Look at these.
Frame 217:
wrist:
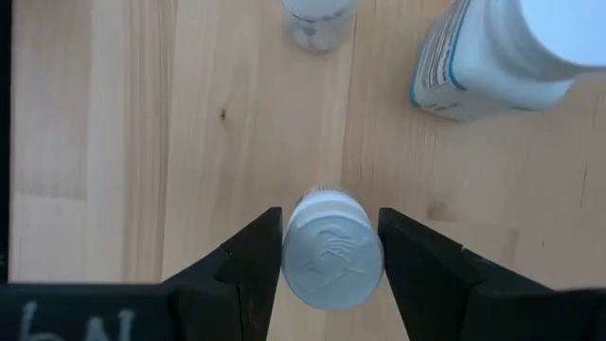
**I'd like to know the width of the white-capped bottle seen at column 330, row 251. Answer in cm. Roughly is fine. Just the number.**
3

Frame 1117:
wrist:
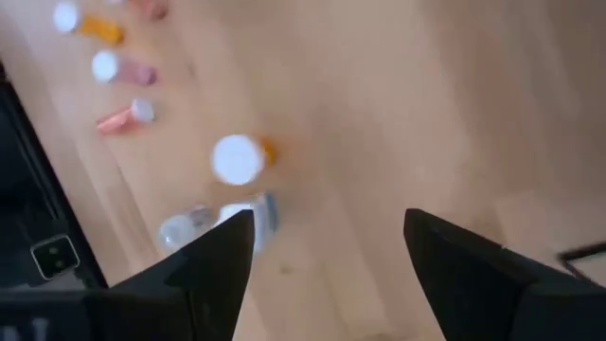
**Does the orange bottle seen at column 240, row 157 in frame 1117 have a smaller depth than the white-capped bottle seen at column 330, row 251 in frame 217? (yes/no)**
no

